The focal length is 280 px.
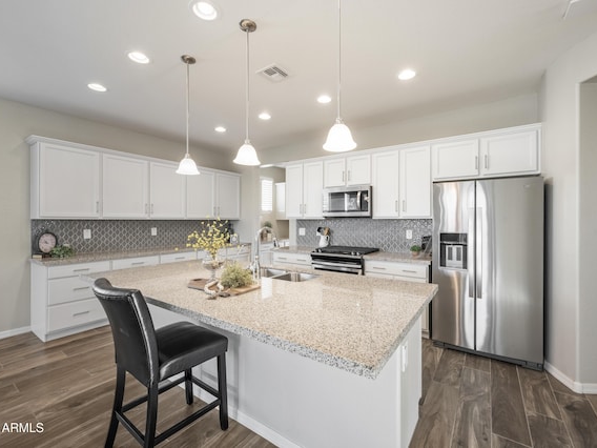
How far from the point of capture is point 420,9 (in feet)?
5.93

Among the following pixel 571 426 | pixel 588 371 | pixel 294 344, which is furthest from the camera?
pixel 588 371

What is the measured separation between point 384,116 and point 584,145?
2061 millimetres

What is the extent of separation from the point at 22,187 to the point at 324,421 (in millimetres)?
4257

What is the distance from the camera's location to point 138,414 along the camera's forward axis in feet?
6.57

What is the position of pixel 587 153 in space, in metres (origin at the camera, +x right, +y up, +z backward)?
(2.27, 0.56, -2.12)

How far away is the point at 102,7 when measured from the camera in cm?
184

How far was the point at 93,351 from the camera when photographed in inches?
118

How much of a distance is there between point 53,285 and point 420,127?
4918 millimetres

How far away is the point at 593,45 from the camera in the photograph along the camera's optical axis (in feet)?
6.67

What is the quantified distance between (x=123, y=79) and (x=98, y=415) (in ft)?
9.51

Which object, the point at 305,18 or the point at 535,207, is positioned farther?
the point at 535,207

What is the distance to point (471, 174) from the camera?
3.10 metres

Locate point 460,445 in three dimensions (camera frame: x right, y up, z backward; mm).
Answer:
(990, -1344, -1662)

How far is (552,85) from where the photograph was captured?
2477 millimetres

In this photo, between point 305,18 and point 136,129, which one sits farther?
point 136,129

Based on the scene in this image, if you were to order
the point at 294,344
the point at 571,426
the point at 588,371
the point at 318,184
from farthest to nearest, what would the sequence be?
the point at 318,184, the point at 588,371, the point at 571,426, the point at 294,344

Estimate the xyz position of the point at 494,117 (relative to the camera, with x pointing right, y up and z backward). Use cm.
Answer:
(234, 127, -325)

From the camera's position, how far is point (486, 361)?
266 centimetres

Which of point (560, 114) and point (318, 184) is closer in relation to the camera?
point (560, 114)

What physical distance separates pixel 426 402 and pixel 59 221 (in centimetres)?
460

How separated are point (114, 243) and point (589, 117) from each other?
5547 millimetres

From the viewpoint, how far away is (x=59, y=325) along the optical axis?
329cm
